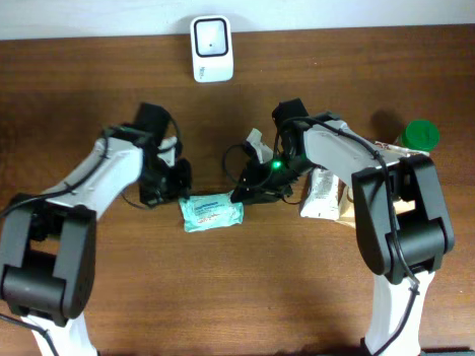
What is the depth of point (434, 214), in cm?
52.7
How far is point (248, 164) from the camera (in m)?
0.845
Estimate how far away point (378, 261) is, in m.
0.536
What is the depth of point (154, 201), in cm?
83.4
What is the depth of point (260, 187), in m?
0.819
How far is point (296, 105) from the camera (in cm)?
81.2
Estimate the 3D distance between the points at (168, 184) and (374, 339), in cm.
40.4
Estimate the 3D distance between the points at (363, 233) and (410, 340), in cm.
19.8
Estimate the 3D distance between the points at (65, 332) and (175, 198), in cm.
34.6
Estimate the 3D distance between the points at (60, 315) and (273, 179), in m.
0.457
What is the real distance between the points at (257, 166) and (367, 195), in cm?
34.1
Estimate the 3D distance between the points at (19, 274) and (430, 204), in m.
0.460
